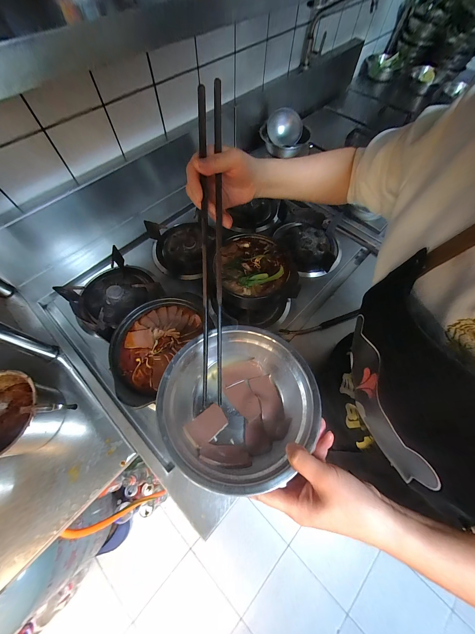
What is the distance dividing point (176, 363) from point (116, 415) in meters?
0.296

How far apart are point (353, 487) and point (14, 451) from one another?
591 millimetres

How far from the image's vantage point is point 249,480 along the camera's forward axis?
0.789ft

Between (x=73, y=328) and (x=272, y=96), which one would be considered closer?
(x=73, y=328)

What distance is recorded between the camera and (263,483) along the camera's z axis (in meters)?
0.234

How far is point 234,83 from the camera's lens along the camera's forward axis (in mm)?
866

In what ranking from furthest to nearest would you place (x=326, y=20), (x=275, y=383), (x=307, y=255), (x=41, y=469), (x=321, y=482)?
(x=326, y=20) → (x=307, y=255) → (x=41, y=469) → (x=275, y=383) → (x=321, y=482)

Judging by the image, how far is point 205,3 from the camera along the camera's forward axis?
1.022 ft

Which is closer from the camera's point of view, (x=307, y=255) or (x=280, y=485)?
(x=280, y=485)

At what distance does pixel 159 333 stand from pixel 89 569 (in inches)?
46.40

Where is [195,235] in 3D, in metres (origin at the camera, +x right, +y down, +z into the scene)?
(-0.129, -0.246, 0.698)

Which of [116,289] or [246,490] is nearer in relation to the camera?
[246,490]

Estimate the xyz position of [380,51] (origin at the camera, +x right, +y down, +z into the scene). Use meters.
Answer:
(0.779, -1.443, 1.251)

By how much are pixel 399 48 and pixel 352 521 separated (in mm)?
1962

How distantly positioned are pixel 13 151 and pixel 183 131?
0.461 m

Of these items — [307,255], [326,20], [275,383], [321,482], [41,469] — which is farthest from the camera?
[326,20]

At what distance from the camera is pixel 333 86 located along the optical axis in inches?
43.07

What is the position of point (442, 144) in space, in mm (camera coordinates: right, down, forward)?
(227, -191, 255)

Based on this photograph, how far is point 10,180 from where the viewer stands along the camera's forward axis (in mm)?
516

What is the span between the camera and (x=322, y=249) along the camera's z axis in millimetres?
670

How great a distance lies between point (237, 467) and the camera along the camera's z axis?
0.267 meters

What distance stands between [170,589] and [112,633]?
0.227 metres

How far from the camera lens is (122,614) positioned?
2.878 ft
